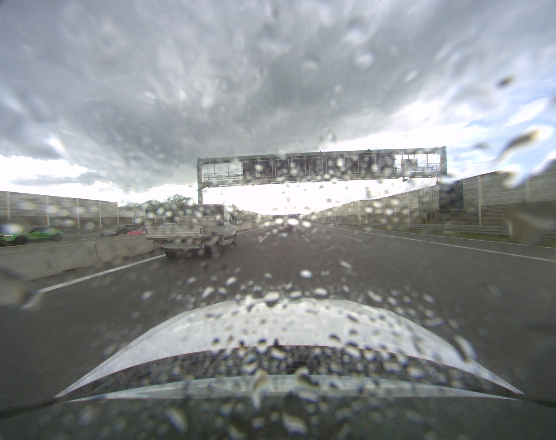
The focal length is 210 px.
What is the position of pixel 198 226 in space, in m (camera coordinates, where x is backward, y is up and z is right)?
(-7.59, -0.27, -3.03)

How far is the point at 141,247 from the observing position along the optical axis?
646 centimetres

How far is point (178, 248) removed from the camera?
6001mm

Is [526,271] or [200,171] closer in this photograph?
[526,271]

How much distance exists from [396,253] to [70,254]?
11848 millimetres

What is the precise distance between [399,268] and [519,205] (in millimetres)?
19727

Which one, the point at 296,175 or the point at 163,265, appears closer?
the point at 163,265

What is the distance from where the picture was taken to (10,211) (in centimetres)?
2639

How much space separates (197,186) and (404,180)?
23.2 metres

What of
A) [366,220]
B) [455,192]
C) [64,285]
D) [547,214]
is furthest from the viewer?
[366,220]

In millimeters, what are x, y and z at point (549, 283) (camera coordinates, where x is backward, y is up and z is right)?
(-4721, -1435, 6083)

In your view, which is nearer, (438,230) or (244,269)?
(244,269)

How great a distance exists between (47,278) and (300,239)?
13.2 meters

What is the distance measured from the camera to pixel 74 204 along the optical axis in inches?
1340

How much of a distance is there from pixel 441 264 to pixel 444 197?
1886 cm

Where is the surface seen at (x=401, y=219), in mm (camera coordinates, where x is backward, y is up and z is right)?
(-33165, -192, 19003)

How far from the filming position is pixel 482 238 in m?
15.1

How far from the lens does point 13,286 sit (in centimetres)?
501

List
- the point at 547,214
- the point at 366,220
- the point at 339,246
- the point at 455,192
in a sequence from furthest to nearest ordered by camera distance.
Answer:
the point at 366,220 → the point at 455,192 → the point at 547,214 → the point at 339,246

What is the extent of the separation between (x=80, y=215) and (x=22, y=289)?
134ft

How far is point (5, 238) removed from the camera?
16.1 meters

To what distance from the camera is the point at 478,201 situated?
21095 mm

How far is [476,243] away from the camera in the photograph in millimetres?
11811
